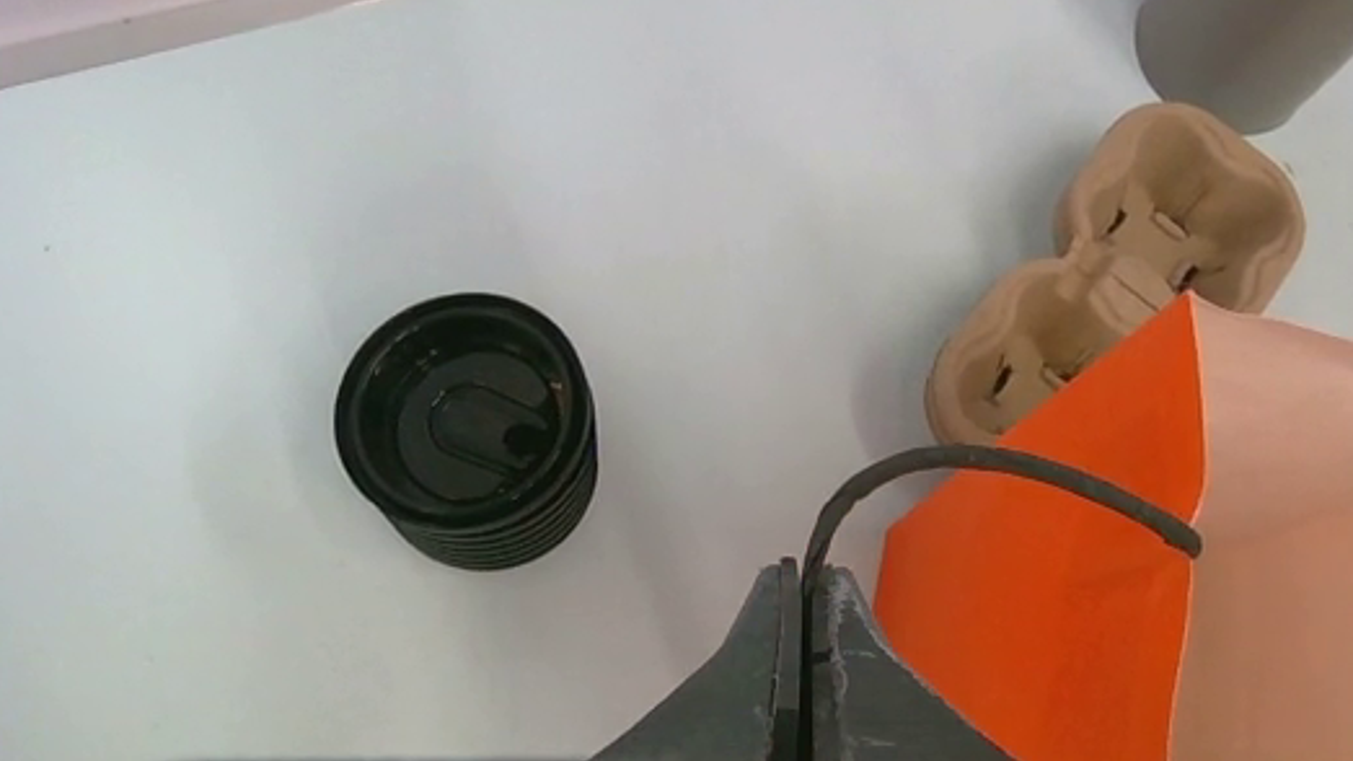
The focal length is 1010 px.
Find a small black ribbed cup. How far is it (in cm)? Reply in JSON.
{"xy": [461, 420], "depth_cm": 37.9}
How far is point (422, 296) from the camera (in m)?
0.457
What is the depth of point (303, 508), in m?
0.426
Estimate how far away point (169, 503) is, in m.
0.417
